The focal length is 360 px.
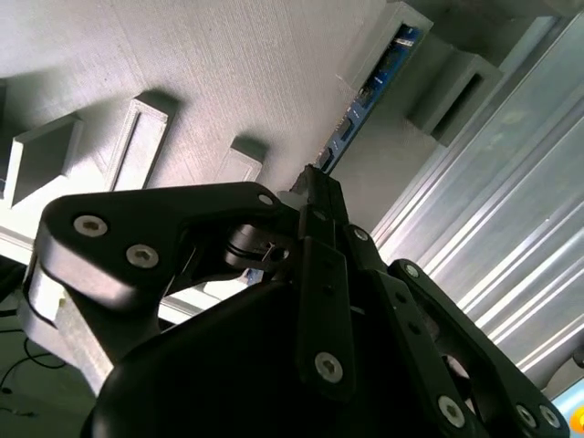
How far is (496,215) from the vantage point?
0.205 meters

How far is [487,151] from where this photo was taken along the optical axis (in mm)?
186

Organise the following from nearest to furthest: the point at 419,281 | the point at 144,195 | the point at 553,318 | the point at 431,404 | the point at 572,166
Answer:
1. the point at 431,404
2. the point at 144,195
3. the point at 419,281
4. the point at 572,166
5. the point at 553,318

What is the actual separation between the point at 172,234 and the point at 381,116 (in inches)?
4.88

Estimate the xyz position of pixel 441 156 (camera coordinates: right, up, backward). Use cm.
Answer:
(7.8, 3.1, -18.7)

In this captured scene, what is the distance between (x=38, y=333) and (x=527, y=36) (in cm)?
21.0

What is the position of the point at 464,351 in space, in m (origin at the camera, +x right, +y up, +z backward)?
(0.049, -0.038, -0.101)

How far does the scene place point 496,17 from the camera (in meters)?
0.152

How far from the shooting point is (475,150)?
186 millimetres

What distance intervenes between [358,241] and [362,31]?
9.2 centimetres

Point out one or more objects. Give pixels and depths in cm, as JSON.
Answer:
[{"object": "grey tray", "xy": [227, 56], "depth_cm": 15.8}]

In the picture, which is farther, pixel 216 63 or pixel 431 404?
pixel 216 63

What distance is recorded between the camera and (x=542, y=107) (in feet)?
0.573

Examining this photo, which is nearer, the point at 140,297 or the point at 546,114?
the point at 140,297

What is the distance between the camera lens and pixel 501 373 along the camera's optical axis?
3.60 inches

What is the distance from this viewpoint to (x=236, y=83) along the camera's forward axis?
0.538ft

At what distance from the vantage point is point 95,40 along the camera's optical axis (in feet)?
0.509

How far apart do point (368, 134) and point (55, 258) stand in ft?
0.471
